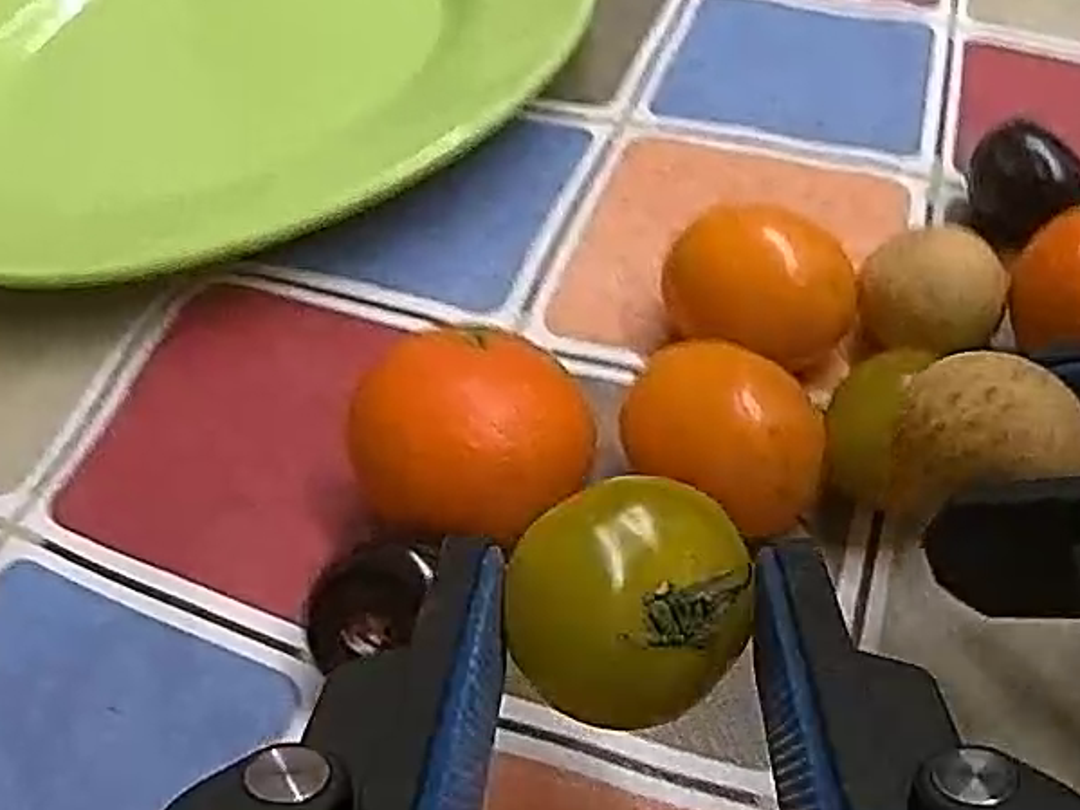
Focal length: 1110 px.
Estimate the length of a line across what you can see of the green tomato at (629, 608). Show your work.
Actual size: about 3.0 cm
Edges: (629, 475), (629, 731)
Size in pixels = 731 - 475 = 256 px
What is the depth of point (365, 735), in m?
0.089
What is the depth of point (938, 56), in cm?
29.3
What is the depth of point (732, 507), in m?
0.169
